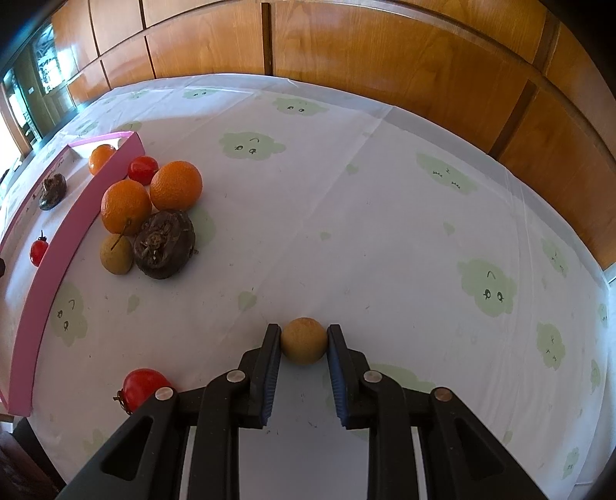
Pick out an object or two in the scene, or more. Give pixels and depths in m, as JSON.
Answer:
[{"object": "small yellow fruit", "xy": [116, 255], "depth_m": 0.117}, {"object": "tomato", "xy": [143, 169], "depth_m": 0.155}, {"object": "dark brown fruit", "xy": [164, 244], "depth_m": 0.119}, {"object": "small tan round fruit", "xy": [303, 340], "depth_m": 0.107}]

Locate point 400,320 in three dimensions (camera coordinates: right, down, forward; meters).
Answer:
(0.056, 0.030, 0.127)

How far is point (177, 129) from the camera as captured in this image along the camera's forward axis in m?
0.209

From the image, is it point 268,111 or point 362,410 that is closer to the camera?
point 362,410

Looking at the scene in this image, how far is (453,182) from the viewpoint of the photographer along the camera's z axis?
0.185 metres

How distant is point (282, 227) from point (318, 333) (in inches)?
2.93

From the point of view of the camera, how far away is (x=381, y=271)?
0.141 m

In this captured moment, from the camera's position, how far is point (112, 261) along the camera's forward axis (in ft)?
0.381

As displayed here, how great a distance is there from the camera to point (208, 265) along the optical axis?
138mm

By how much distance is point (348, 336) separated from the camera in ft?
0.402

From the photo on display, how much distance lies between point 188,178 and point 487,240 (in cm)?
23.9

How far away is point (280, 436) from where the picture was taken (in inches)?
3.81

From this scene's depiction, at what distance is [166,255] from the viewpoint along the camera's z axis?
118 millimetres

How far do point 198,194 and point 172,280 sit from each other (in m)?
0.063

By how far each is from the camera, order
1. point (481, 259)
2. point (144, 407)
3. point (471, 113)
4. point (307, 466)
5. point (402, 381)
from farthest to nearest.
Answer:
1. point (471, 113)
2. point (481, 259)
3. point (402, 381)
4. point (307, 466)
5. point (144, 407)

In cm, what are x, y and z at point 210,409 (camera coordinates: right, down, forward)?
(-2.9, 4.5, 6.1)

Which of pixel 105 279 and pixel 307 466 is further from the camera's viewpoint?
pixel 105 279

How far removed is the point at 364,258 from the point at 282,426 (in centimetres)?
10.8
